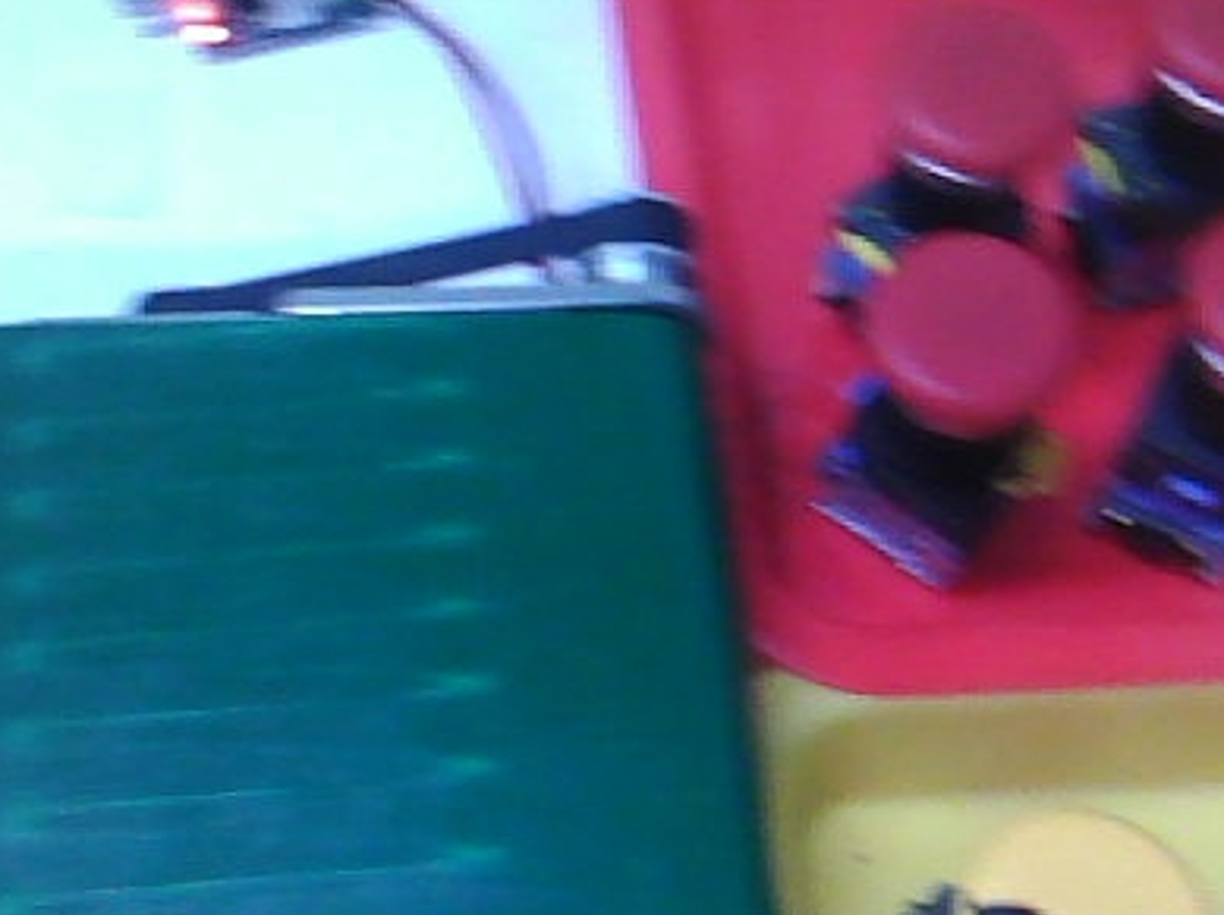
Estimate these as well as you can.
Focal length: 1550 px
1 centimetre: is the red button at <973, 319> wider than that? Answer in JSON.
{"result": true}
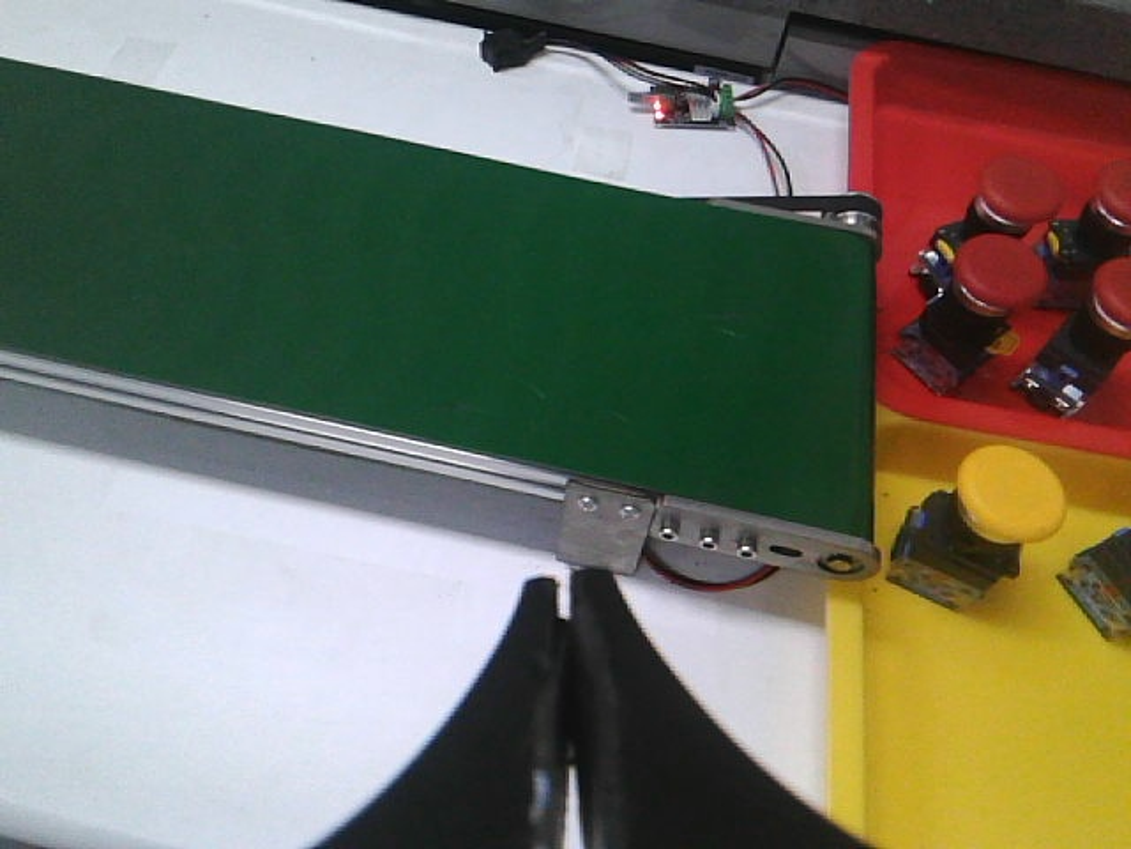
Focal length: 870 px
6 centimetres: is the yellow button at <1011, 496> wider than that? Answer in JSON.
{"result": false}
